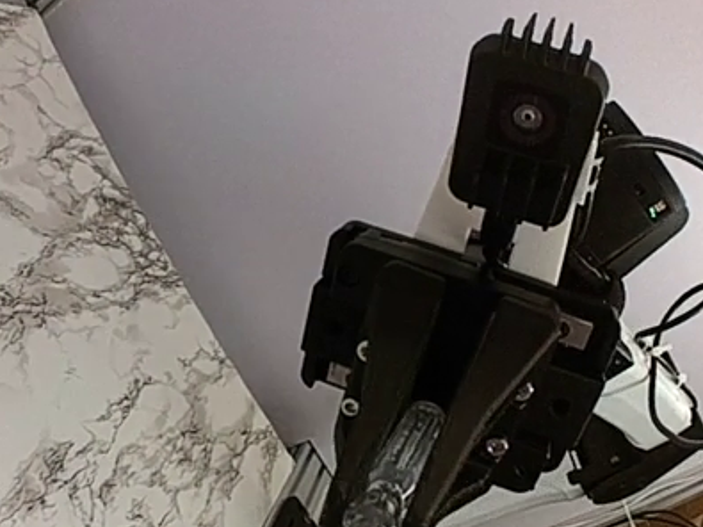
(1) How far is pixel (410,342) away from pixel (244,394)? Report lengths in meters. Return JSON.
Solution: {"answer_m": 0.609}
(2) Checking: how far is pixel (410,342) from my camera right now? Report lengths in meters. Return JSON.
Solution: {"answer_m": 0.157}
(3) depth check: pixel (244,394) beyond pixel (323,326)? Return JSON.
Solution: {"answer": true}
